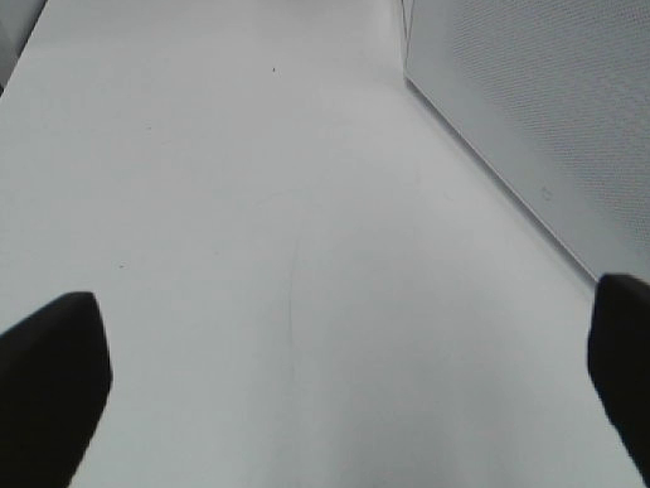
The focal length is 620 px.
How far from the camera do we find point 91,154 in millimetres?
495

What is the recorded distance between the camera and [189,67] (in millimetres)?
556

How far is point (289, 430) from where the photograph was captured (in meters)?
0.366

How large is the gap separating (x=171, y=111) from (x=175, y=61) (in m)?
0.067

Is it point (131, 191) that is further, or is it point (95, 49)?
point (95, 49)

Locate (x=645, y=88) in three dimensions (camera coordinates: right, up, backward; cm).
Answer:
(16.4, 7.9, -31.1)

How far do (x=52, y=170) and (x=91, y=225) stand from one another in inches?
2.63

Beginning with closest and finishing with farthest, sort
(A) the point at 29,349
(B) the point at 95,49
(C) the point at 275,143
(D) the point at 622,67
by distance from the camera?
(A) the point at 29,349 < (D) the point at 622,67 < (C) the point at 275,143 < (B) the point at 95,49

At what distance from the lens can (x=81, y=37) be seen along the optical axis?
58.1 cm

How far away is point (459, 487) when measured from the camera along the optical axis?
0.347 metres

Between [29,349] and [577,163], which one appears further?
[577,163]

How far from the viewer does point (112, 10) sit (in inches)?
23.85

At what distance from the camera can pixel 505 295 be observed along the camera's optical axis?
41.5cm

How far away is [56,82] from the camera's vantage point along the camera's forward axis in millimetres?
545

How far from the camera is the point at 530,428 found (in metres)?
0.365

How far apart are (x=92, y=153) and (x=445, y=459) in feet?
1.131

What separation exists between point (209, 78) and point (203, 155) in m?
0.093

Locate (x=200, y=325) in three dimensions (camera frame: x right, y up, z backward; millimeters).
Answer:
(-79, -52, -406)

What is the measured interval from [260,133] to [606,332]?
1.377 ft

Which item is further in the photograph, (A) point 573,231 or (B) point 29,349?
(A) point 573,231

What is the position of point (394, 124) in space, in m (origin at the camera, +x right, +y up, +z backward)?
(0.058, 0.100, -0.512)

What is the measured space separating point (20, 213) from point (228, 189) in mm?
148

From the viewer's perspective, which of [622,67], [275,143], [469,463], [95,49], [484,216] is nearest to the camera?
[622,67]
